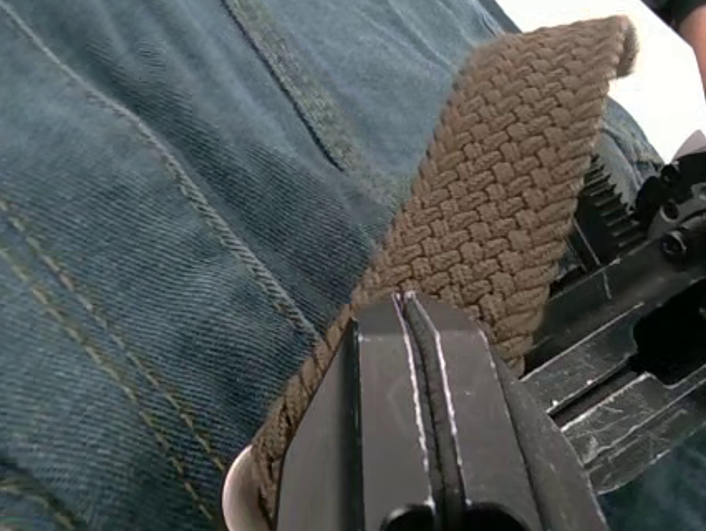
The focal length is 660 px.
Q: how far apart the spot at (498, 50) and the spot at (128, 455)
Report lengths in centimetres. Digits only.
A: 10.2
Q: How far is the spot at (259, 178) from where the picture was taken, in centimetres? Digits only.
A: 15.0
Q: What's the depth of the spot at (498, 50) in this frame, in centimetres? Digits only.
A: 13.2
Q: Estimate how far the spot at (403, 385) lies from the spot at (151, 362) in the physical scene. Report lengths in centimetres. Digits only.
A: 5.8
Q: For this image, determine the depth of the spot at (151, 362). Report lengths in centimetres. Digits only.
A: 11.1
